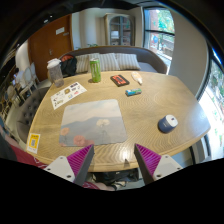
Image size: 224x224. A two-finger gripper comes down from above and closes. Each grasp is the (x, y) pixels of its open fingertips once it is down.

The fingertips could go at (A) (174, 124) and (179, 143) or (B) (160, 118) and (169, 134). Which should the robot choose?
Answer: B

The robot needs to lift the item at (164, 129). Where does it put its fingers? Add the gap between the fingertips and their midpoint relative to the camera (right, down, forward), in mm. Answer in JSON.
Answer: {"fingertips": [[157, 119], [173, 131]], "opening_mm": 87, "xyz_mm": [218, 57, 304]}

